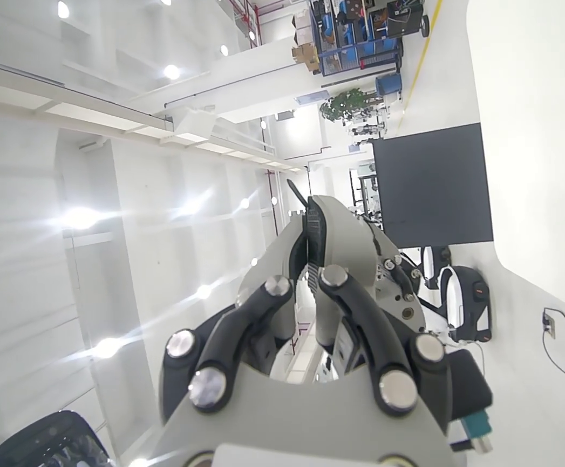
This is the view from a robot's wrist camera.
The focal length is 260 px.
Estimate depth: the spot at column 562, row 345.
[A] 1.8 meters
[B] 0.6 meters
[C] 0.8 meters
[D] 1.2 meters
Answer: [D]
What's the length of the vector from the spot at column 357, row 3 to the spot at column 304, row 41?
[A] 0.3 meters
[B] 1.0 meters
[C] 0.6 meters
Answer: [B]
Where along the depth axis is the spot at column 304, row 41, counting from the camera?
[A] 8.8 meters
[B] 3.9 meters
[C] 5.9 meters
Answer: [B]
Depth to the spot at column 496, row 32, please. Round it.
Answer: 0.4 meters
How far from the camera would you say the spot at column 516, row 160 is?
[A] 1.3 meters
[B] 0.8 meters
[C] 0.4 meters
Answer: [C]
